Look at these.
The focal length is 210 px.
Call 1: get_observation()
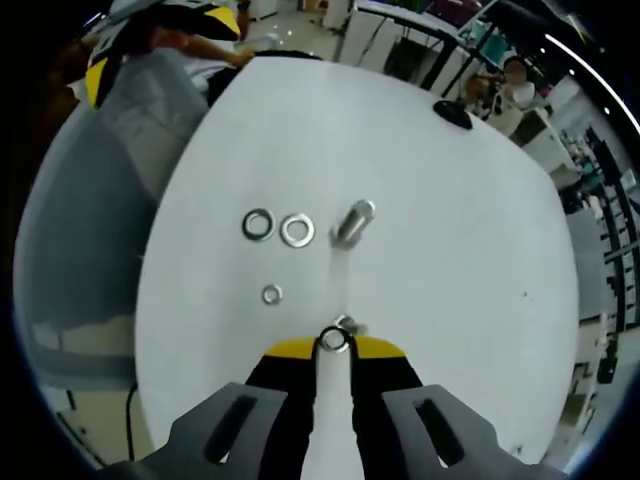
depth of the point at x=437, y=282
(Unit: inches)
about 8.9 inches
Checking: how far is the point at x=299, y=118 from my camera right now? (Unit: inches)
about 10.5 inches
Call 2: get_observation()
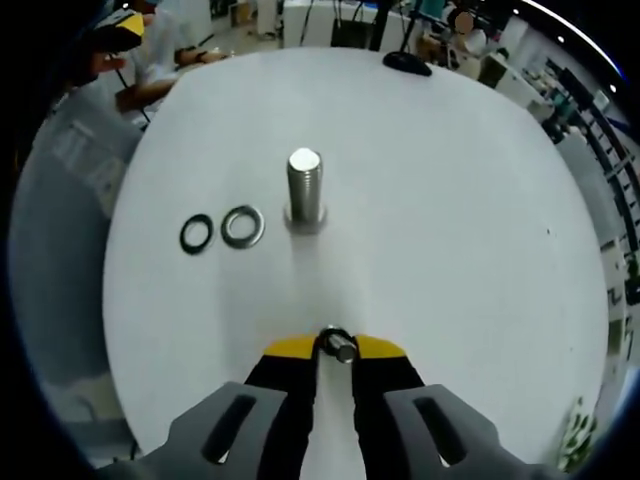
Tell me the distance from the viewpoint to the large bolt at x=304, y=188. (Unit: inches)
about 4.4 inches
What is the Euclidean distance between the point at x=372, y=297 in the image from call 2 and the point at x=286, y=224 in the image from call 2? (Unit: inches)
about 3.3 inches
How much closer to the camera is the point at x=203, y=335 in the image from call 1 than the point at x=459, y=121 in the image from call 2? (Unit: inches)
3.0 inches
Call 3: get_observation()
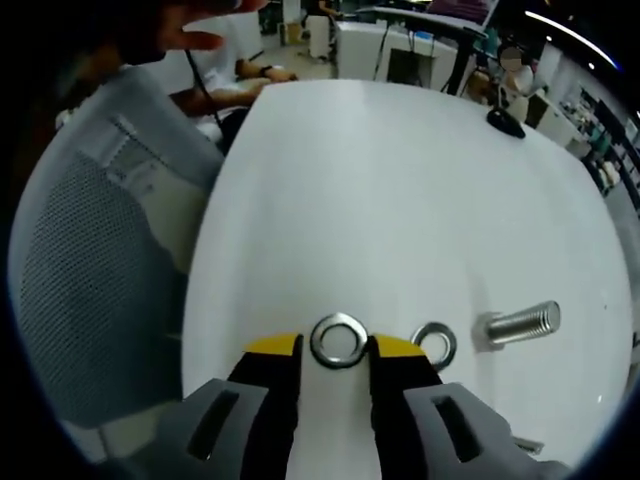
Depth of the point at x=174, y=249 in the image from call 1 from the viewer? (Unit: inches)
about 7.3 inches
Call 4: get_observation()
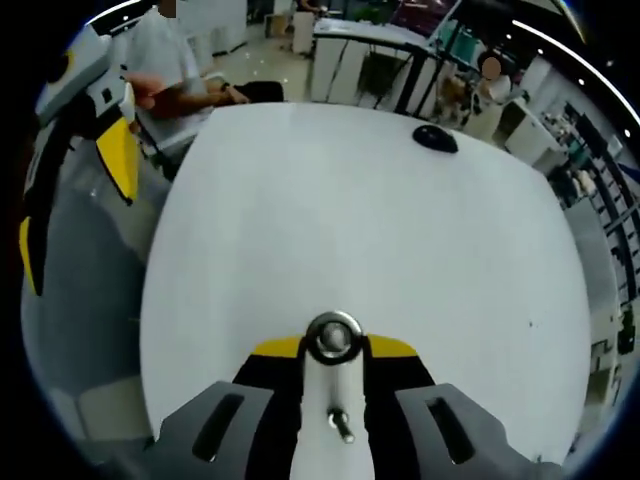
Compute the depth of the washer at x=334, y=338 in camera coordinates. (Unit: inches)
about 5.2 inches
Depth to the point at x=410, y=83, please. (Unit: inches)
about 19.2 inches
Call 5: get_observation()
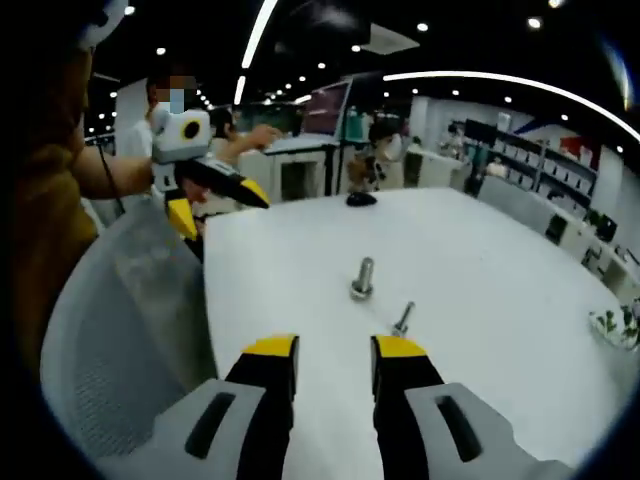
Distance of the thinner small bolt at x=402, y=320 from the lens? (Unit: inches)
about 9.6 inches
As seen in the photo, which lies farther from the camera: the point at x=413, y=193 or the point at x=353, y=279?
the point at x=413, y=193
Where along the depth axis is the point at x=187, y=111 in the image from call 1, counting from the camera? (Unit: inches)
about 8.5 inches
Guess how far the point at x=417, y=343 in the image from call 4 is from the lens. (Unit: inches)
about 7.9 inches
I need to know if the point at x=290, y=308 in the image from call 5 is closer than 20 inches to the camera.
yep
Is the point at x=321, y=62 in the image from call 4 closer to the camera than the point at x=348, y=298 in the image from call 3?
nope
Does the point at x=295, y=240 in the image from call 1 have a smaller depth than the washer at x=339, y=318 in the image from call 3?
nope
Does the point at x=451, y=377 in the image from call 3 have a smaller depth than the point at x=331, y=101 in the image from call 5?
yep
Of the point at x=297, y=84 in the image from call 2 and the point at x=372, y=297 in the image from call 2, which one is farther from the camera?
the point at x=297, y=84 in the image from call 2
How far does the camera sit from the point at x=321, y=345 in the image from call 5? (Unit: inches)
about 9.6 inches
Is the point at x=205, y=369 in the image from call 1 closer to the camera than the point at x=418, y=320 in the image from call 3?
nope
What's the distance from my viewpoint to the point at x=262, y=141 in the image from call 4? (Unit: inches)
about 11.9 inches
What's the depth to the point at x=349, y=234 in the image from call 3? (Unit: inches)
about 6.1 inches
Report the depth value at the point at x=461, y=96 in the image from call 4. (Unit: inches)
about 48.4 inches
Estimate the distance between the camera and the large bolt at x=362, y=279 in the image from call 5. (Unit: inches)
about 11.7 inches
